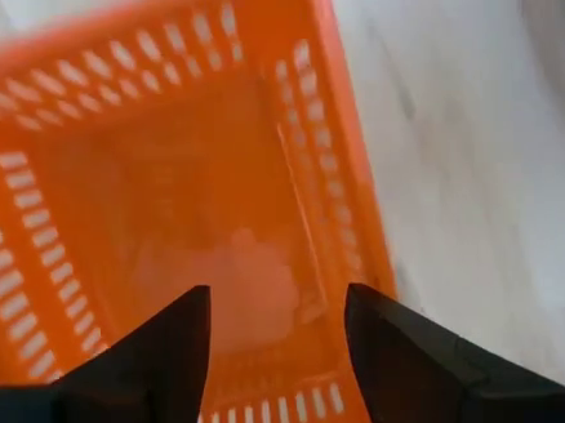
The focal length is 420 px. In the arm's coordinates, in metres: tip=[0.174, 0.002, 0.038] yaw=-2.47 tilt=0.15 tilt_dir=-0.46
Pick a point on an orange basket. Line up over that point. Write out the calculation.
Orange basket: at (119, 164)
Going straight down, the gripper lands at: (273, 248)
Error right in the image ≈ -0.058 m
Error up in the image ≈ 0.032 m
Image right, in the arm's axes = (cos(yaw), sin(yaw)) = (cos(-2.47), sin(-2.47)) = (-0.783, -0.622)
Image up, in the arm's axes = (-sin(yaw), cos(yaw)) = (0.622, -0.783)
Move = error right * image right + error up * image up = -0.058 * (-0.783, -0.622) + 0.032 * (0.622, -0.783) = (0.065, 0.011) m
Goal = tip + move = (0.174, 0.002) + (0.065, 0.011) = (0.239, 0.013) m
Length of the move = sqrt(0.065^2 + 0.011^2) = 0.066 m
Lined up before moving (within 0.02 m)? 0.066 >= 0.02, so no
